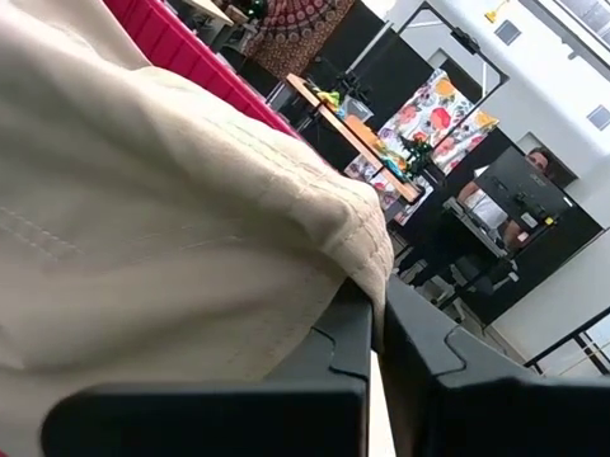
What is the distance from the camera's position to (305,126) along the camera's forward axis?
2.872 m

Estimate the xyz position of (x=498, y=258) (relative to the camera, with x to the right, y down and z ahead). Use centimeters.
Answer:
(127.8, 19.6, 265.8)

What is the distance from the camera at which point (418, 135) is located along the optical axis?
3.220m

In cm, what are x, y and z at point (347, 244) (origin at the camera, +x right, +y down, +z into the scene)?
(1.0, 0.4, 9.3)

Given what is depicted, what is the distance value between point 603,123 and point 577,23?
3.569 feet

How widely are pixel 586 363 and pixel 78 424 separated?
167.14 inches

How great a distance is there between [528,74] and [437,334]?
429.8 cm

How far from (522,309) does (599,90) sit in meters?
2.181

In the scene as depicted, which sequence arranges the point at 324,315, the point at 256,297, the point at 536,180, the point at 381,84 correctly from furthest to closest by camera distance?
the point at 381,84 > the point at 536,180 > the point at 256,297 > the point at 324,315

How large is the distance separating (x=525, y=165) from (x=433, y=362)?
2845 mm

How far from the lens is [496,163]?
103.14 inches

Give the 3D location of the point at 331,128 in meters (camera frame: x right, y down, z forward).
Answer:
(0.184, -0.694, 2.870)

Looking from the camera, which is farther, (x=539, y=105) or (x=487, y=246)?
(x=539, y=105)

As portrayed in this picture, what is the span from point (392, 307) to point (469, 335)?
0.055ft

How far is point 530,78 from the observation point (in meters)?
3.614

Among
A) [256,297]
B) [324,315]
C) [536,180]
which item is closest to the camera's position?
[324,315]

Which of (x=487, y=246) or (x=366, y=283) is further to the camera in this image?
(x=487, y=246)

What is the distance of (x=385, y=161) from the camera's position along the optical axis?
2806mm

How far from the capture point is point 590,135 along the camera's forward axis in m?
3.634

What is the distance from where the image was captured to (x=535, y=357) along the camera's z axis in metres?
3.875

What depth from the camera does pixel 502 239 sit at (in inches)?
103.64

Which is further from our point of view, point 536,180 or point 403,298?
point 536,180

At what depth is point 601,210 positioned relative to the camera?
374.2cm
